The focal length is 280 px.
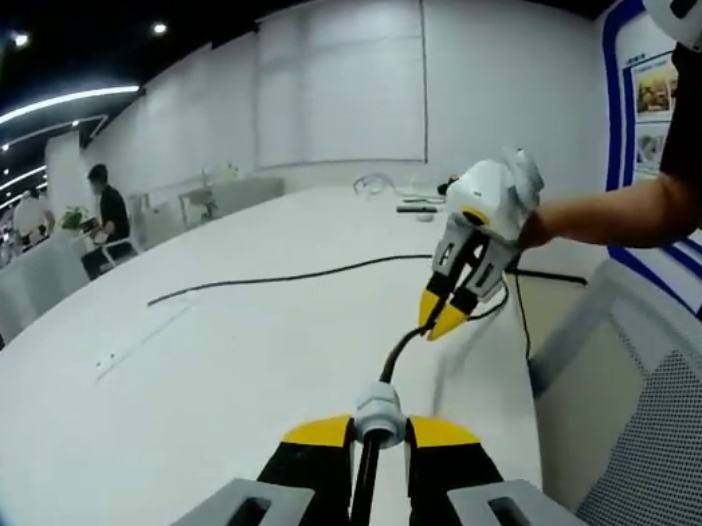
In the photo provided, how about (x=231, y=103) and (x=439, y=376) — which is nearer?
(x=439, y=376)

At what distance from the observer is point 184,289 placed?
574 millimetres

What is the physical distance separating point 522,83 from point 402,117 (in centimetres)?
107.1

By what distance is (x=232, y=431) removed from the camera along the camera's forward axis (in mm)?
236

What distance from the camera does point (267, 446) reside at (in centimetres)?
22.1

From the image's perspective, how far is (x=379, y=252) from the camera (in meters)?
0.683

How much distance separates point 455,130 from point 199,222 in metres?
2.832

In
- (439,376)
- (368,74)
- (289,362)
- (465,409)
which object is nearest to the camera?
(465,409)

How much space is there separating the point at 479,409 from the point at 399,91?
242.3cm

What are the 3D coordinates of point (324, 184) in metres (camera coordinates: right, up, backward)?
(-0.256, 0.732, -2.574)

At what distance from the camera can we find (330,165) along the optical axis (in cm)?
248.5

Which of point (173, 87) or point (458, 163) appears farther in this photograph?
point (173, 87)

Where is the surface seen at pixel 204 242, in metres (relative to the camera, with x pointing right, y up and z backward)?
(-0.534, 0.086, -0.940)

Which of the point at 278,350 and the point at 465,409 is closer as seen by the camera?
the point at 465,409

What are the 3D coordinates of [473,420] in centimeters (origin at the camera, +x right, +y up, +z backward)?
(11.8, -15.4, -22.9)

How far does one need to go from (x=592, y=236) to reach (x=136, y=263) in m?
1.209

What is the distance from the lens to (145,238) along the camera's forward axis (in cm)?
276.5

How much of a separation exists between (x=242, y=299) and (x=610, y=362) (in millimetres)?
566

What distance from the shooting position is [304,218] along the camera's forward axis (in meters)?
1.119

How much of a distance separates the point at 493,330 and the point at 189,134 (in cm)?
369.9

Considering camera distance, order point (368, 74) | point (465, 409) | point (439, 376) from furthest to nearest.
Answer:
point (368, 74) > point (439, 376) > point (465, 409)

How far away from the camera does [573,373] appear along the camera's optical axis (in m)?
0.228

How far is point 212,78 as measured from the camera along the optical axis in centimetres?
247.8
